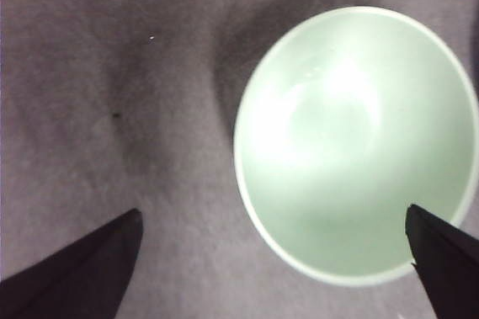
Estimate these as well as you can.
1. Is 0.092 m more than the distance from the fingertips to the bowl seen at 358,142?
No.
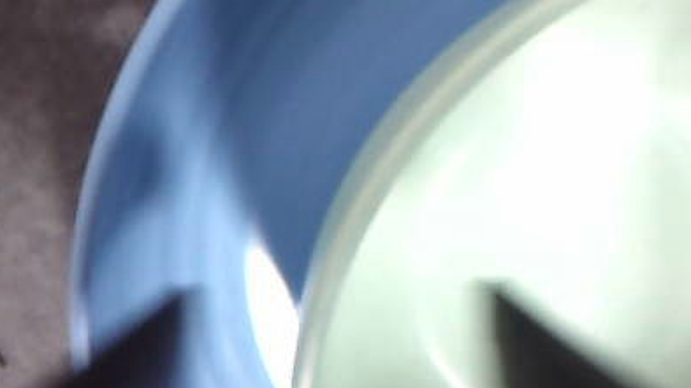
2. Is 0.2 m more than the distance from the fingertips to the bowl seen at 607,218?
Yes.
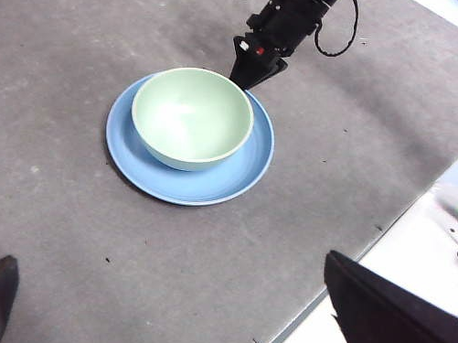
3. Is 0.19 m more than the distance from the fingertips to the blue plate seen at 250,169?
No.
